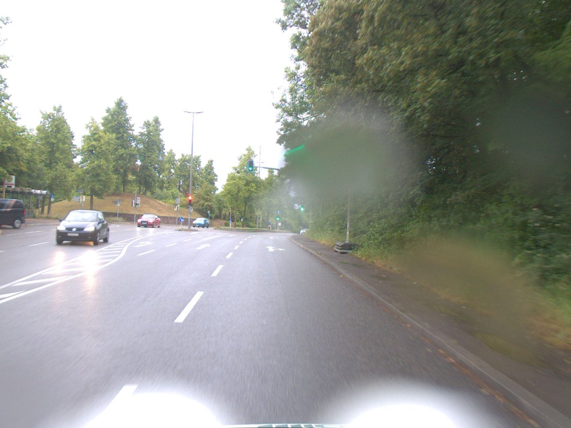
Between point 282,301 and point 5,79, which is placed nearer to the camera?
point 282,301

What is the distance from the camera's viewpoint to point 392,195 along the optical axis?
17.2 meters

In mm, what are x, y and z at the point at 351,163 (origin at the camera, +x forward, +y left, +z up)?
(23238, -2662, 1925)

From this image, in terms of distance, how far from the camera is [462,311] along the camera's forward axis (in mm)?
8810

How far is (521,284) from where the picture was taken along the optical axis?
8.62 meters

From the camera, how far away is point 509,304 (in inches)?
313

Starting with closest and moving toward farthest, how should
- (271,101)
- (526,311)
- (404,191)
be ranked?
(526,311) < (404,191) < (271,101)

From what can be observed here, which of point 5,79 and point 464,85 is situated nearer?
point 464,85

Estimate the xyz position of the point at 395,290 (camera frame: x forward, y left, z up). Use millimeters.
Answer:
(10784, -2058, -1357)

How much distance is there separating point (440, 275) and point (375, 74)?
13.6 feet

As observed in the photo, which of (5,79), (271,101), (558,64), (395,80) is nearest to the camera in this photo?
(558,64)

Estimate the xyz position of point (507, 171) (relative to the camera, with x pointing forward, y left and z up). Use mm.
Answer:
(13356, -5106, 940)

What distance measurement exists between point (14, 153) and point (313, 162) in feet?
74.9

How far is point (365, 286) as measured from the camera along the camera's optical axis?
11817 millimetres

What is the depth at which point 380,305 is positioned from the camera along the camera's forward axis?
380 inches

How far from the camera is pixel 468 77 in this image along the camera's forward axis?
1493 centimetres

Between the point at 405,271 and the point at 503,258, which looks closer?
the point at 503,258

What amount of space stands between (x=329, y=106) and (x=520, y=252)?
27.3ft

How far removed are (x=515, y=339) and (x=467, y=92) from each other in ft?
32.1

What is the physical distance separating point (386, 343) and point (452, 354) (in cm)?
78

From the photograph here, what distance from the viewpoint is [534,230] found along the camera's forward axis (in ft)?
34.8

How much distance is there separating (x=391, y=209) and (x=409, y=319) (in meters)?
9.57

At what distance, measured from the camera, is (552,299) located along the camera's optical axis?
8.24 metres
